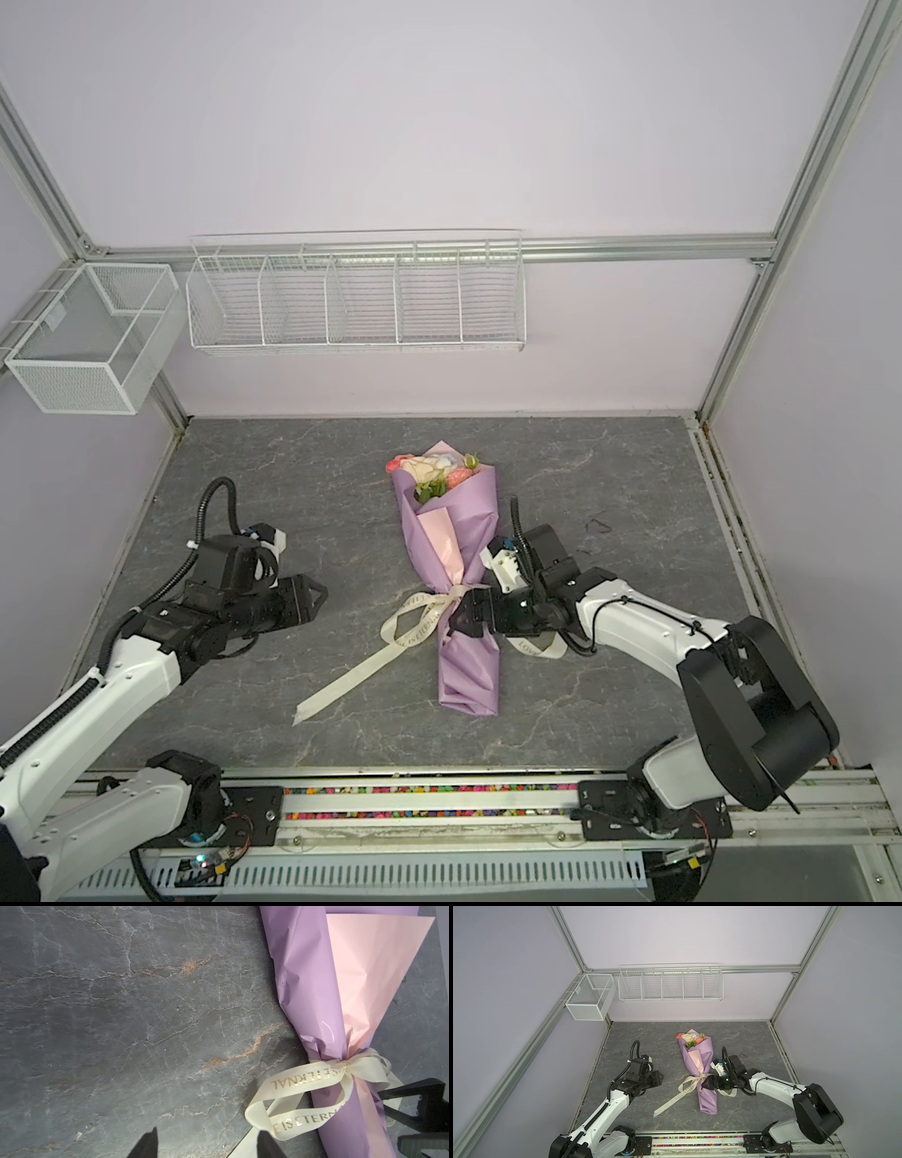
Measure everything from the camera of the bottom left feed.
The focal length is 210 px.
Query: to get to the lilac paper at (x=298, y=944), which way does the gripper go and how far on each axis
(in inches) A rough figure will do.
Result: Right by 4 in; up by 3 in; forward by 7 in
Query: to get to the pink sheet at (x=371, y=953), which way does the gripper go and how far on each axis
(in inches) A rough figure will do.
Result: Right by 8 in; up by 2 in; forward by 7 in
